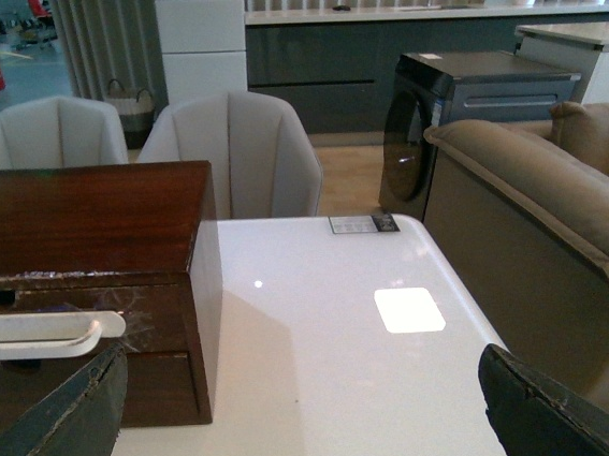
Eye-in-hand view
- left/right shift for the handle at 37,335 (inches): 8.3 to the left
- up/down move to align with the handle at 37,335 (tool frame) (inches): 6.8 down
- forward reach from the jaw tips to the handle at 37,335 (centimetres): 21.5
